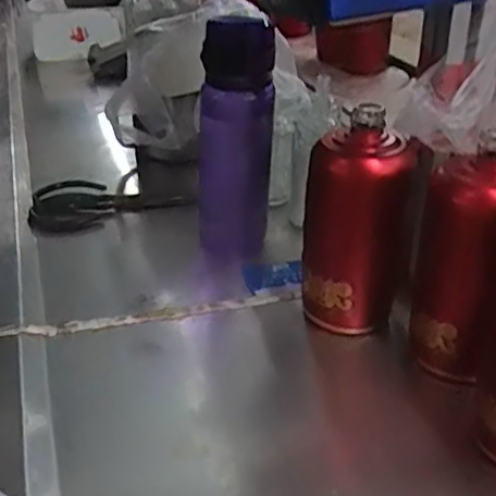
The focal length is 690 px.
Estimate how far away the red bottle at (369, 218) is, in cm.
58.9
